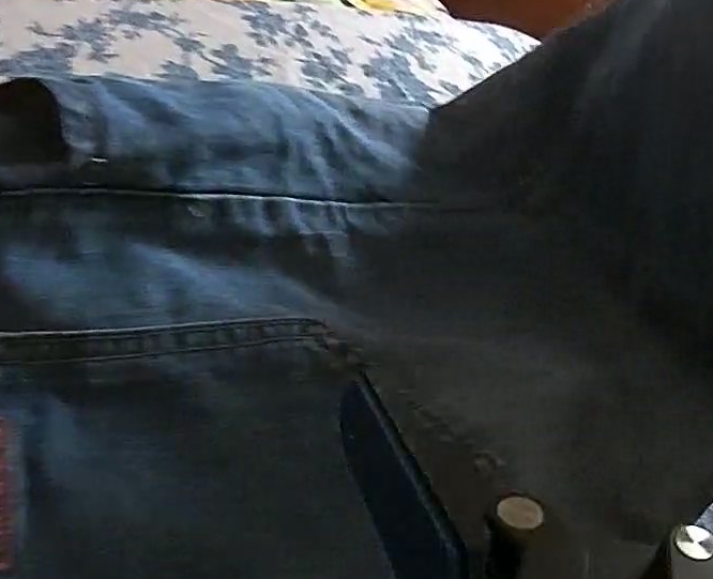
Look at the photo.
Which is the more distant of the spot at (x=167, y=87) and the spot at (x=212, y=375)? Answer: the spot at (x=167, y=87)
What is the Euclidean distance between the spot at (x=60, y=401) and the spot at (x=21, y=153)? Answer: ~3.2 inches
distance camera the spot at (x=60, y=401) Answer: ~6.6 inches
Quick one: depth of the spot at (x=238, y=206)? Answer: ~9.4 inches
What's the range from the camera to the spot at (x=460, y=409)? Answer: ~8.5 inches
